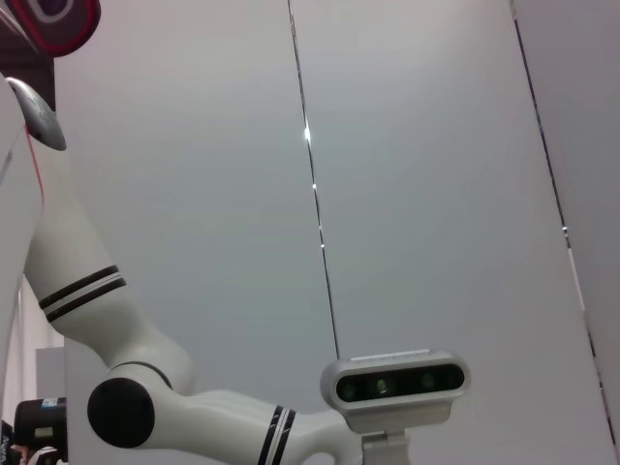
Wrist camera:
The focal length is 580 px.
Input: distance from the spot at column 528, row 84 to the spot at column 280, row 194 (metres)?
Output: roughly 0.468 m
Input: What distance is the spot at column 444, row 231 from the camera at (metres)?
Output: Maybe 0.954 m.
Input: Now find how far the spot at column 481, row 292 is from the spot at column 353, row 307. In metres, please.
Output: Looks like 0.208 m.
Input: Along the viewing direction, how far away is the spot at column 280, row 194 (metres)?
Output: About 0.948 m.
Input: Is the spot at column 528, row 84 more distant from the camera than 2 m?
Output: No.
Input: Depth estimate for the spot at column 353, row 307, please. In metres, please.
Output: 0.920 m.
